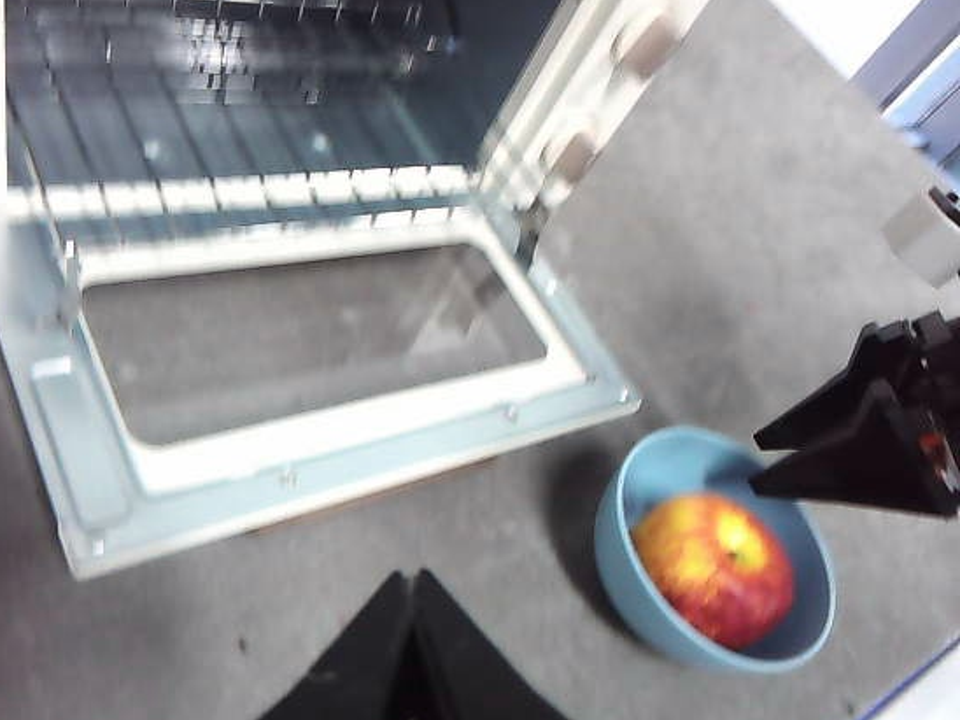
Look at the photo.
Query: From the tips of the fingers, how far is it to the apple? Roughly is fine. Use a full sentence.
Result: Distance from the claw tips to the apple is estimated at 281 millimetres.
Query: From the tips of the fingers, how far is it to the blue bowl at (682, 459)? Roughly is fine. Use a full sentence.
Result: Distance from the claw tips to the blue bowl is estimated at 339 millimetres.
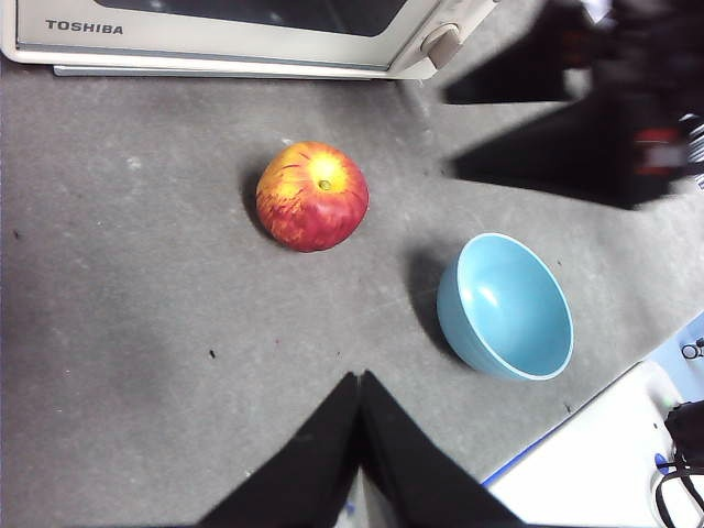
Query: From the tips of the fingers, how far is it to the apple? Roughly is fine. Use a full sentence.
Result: Distance from the claw tips to the apple is estimated at 216 millimetres.
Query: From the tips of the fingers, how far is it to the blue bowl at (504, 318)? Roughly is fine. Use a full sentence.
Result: Distance from the claw tips to the blue bowl is estimated at 354 millimetres.
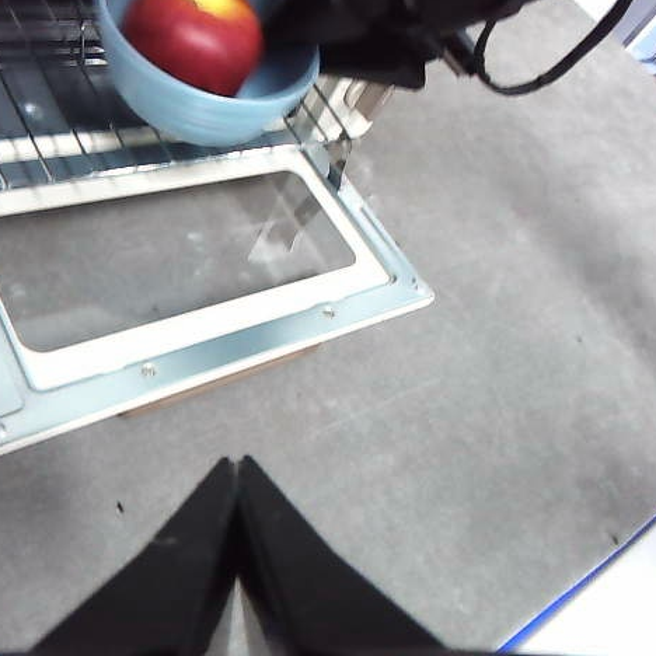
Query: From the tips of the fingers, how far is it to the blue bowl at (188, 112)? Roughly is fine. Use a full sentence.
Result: Distance from the claw tips to the blue bowl is estimated at 236 millimetres.
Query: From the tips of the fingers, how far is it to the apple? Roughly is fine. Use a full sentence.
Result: Distance from the claw tips to the apple is estimated at 264 millimetres.
